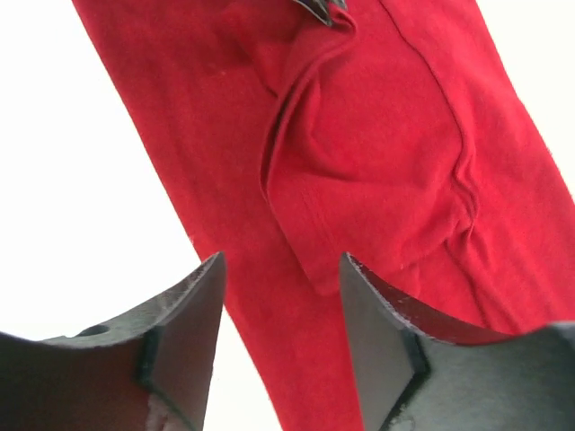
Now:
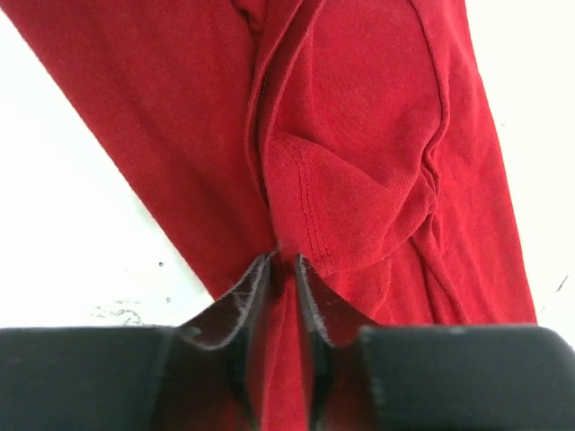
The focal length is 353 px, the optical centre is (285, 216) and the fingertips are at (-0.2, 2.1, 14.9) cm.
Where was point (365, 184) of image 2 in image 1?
[378, 205]
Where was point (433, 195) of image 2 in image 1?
[463, 211]
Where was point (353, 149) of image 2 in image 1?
[372, 177]
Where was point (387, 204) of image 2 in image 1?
[400, 220]
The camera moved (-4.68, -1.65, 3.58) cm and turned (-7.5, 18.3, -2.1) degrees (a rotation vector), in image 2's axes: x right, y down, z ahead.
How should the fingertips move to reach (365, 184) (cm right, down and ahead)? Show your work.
Same point in image 1: (378, 205)
Lens distortion: small
With the camera's turn undone = (378, 205) rotated by (7.5, -18.3, 2.1) degrees = (265, 160)
Shift in x = 265 - 365 = -100 px
Pixels from centre = 265 - 285 = -20 px
Depth = (focal length * move right - pixels from centre * move ahead) / shift = (353 * (-4.68) - (-20) * 3.58) / (-100) = (-1652.04 - (-71.6)) / (-100) = -1580.44 / (-100) = 15.8 cm
Right of the camera = (x - centre x) * depth / focal length = (365 - 285) * 15.8 / 353 = 3.6 cm
Down from the camera = (y - centre y) * depth / focal length = (184 - 216) * 15.8 / 353 = -1.4 cm
From the fingertips = (right, down, depth) - fingertips = (3.6, -1.4, 15.8) - (-0.2, 2.1, 14.9) = (3.8, -3.5, 0.9) cm
If I closed now, would that point be between the fingertips? no
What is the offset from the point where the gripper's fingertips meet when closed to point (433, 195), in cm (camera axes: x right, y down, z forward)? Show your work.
Same point in image 1: (463, 211)
Lens distortion: small
With the camera's turn undone = (463, 211) rotated by (7.5, -18.3, 2.1) degrees = (339, 171)
Shift in x = 339 - 433 = -94 px
Pixels from centre = 339 - 285 = 54 px
Depth = (focal length * move right - pixels from centre * move ahead) / shift = (353 * (-4.68) - 54 * 3.58) / (-94) = (-1652.04 - 193.32) / (-94) = -1845.36 / (-94) = 19.6 cm
Right of the camera = (x - centre x) * depth / focal length = (433 - 285) * 19.6 / 353 = 8.2 cm
Down from the camera = (y - centre y) * depth / focal length = (195 - 216) * 19.6 / 353 = -1.2 cm
From the fingertips = (right, down, depth) - fingertips = (8.2, -1.2, 19.6) - (-0.2, 2.1, 14.9) = (8.4, -3.3, 4.7) cm
If I closed now, would that point be between the fingertips? no
